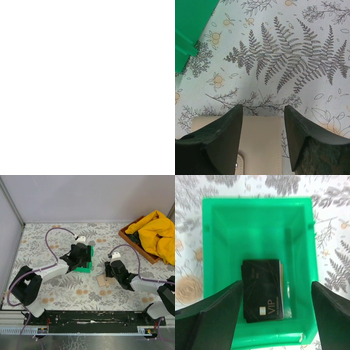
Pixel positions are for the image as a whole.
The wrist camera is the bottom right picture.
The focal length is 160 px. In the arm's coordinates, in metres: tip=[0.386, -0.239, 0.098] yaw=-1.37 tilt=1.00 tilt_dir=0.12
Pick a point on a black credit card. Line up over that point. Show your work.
Black credit card: at (262, 290)
Going straight down, the gripper lands at: (270, 283)
Offset right in the picture ≈ -0.012 m
Offset up in the picture ≈ -0.010 m
Picture right, in the arm's axes = (cos(yaw), sin(yaw)) = (cos(-1.37), sin(-1.37)) = (0.199, -0.980)
Picture up, in the arm's axes = (-sin(yaw), cos(yaw)) = (0.980, 0.199)
Move = offset right × picture right + offset up × picture up = -0.012 × (0.199, -0.980) + (-0.010) × (0.980, 0.199) = (-0.012, 0.010) m
Target = tip + move = (0.386, -0.239) + (-0.012, 0.010) = (0.374, -0.229) m
Distance to move = √((-0.012)² + 0.010²) = 0.016 m
Lined up already (within 0.02 m)? 0.016 < 0.02, so yes
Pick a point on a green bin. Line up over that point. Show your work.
Green bin: at (255, 205)
Going straight down, the gripper lands at: (270, 283)
Offset right in the picture ≈ -0.023 m
Offset up in the picture ≈ 0.087 m
Picture right, in the arm's axes = (cos(yaw), sin(yaw)) = (cos(-1.37), sin(-1.37)) = (0.199, -0.980)
Picture up, in the arm's axes = (-sin(yaw), cos(yaw)) = (0.980, 0.199)
Move = offset right × picture right + offset up × picture up = -0.023 × (0.199, -0.980) + 0.087 × (0.980, 0.199) = (0.081, 0.040) m
Target = tip + move = (0.386, -0.239) + (0.081, 0.040) = (0.467, -0.199) m
Distance to move = √(0.081² + 0.040²) = 0.090 m
Lined up already (within 0.02 m)? 0.090 ≥ 0.02, so no
